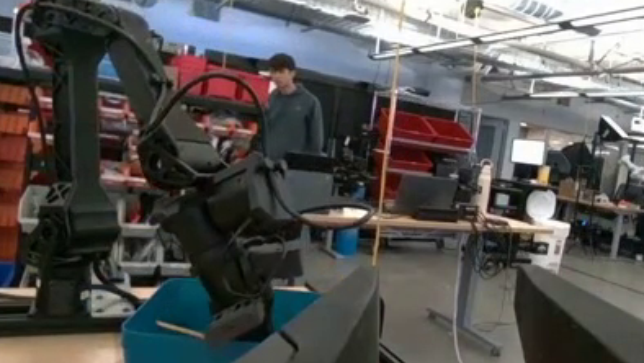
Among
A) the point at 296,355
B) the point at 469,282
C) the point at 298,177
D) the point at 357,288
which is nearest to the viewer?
the point at 296,355

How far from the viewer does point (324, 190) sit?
2.403 metres

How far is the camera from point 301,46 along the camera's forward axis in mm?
5314

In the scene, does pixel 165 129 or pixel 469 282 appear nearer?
pixel 165 129

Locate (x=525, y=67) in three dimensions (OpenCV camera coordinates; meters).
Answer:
(2.132, -1.193, 5.332)

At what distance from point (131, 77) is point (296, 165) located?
1.744 meters

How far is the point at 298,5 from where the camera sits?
500.5 centimetres

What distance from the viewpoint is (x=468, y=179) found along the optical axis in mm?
3052

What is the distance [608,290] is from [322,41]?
349.8 cm

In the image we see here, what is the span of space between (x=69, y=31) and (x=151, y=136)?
18.4 cm

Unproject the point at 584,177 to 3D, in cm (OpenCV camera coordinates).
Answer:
(268.1, -4.5, 509.9)

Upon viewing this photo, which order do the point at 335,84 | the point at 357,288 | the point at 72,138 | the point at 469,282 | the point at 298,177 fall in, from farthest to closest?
the point at 335,84
the point at 469,282
the point at 298,177
the point at 72,138
the point at 357,288

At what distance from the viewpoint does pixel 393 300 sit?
12.780 ft

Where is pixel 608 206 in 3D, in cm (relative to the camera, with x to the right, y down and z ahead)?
(294.0, 25.7, 507.1)

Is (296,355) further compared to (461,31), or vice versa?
(461,31)

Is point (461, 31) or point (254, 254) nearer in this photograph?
point (254, 254)

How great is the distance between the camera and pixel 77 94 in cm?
67.1

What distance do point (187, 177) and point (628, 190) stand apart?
18.795ft

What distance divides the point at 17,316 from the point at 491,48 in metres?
5.354

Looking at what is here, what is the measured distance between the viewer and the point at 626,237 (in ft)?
17.199

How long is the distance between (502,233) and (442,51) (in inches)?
120.86

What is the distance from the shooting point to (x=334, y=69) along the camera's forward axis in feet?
17.550

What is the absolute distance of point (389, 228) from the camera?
2.406m
